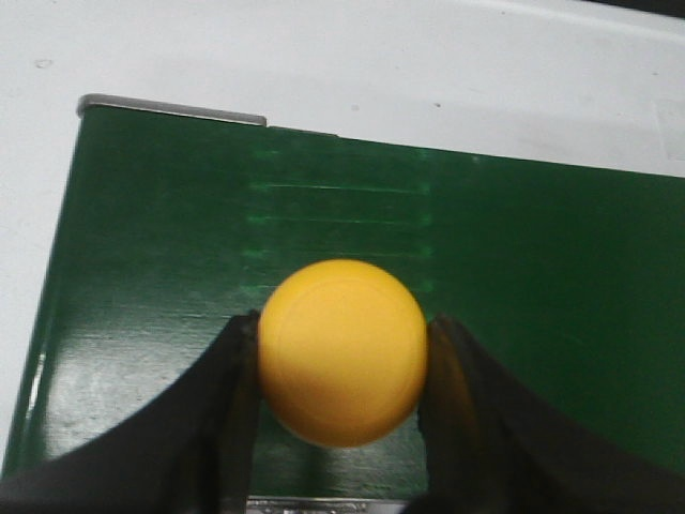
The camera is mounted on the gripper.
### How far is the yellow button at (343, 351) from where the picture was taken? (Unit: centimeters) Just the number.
11.1

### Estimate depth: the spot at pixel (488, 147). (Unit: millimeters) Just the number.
336

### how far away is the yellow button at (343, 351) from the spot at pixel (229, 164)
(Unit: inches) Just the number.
5.4

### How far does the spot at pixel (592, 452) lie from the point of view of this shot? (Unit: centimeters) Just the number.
7.0

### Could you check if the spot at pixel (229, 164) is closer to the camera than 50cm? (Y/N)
Y.

